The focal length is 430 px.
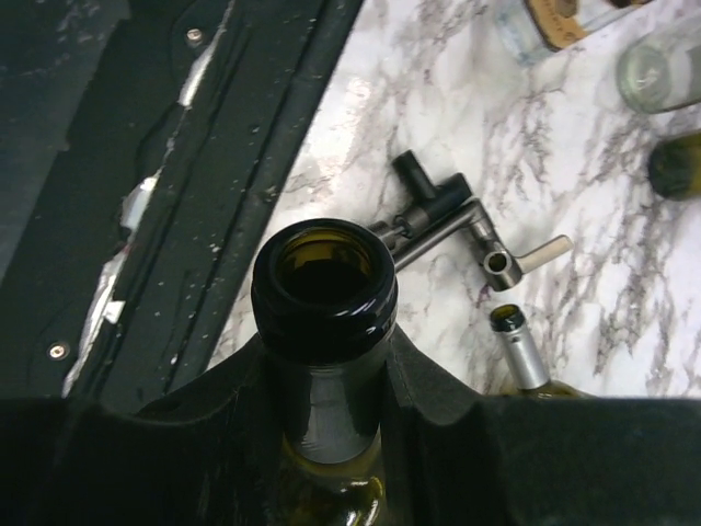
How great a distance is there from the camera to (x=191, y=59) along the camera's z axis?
1.026 ft

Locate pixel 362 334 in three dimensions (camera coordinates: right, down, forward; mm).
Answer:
(2, 15, 92)

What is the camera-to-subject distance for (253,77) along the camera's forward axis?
1.083 ft

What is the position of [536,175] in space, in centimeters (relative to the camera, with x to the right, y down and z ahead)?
(17.9, -8.9, 42.0)

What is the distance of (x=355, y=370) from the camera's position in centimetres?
10.0

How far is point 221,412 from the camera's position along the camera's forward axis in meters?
0.068

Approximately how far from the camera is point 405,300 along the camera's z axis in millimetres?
379

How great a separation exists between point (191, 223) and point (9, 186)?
0.377ft

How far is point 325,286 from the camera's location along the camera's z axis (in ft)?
0.347

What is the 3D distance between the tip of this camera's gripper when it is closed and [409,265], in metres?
0.237

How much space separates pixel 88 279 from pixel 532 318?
1.273 ft

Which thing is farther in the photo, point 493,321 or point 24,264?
point 493,321

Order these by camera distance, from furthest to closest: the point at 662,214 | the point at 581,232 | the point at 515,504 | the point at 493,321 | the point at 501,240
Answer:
the point at 662,214
the point at 581,232
the point at 501,240
the point at 493,321
the point at 515,504

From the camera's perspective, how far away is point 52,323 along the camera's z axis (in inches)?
11.45

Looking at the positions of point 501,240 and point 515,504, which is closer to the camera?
point 515,504

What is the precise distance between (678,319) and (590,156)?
228mm

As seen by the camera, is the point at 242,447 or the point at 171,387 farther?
the point at 171,387

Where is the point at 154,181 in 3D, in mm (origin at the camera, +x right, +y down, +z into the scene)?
(-144, -61, 309)

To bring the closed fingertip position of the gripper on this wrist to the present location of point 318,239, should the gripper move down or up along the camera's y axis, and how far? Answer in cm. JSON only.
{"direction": "up", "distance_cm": 2.6}

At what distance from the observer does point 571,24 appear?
1.113 ft

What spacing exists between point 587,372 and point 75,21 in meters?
0.545

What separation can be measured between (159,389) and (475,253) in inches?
11.17

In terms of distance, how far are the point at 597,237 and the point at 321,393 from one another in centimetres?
43.9

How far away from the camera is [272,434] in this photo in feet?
0.291

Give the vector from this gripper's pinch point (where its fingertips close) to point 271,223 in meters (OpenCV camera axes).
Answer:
(-0.059, -0.054, 0.190)

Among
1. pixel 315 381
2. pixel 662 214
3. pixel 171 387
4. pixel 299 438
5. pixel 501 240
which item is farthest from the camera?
pixel 662 214

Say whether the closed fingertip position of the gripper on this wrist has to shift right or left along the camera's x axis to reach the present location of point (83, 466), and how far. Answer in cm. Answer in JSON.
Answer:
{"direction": "left", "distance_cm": 1.6}
